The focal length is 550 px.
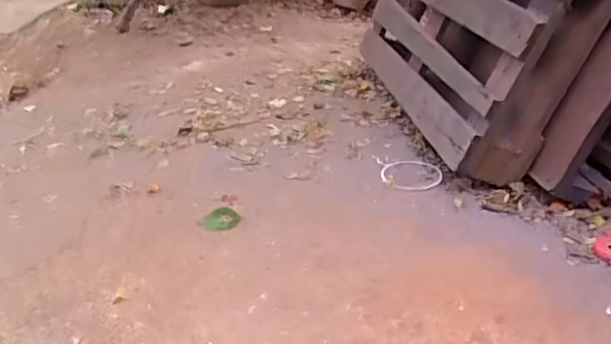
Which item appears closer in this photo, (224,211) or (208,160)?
(224,211)

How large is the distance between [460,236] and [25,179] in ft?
3.781

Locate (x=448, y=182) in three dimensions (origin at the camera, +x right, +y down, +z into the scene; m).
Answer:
(0.361, 0.026, 1.386)

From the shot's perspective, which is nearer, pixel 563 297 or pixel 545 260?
pixel 563 297

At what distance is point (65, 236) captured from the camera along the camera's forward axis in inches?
49.30

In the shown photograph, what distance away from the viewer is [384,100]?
2.029 m

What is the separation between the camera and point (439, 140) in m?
1.440

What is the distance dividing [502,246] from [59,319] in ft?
2.834

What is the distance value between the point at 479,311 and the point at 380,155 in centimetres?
70.6

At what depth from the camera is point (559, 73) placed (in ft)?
3.860

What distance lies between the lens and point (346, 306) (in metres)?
0.971

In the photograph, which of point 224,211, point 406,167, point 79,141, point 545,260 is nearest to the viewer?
point 545,260

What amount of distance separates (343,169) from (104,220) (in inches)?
24.70

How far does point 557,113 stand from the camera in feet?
4.048

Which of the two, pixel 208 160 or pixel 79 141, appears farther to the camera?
pixel 79 141

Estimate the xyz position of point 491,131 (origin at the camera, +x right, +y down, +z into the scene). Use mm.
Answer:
(423, -91, 1244)

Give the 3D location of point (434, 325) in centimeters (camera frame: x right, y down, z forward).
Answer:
(21.3, 25.3, 90.2)

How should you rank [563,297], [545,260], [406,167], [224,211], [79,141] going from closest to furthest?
[563,297], [545,260], [224,211], [406,167], [79,141]

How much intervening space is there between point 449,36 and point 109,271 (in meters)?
1.220

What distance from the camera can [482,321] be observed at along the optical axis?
0.927 metres

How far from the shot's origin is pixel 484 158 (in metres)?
1.281

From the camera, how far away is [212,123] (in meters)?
1.854

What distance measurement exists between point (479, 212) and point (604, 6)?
1.626ft
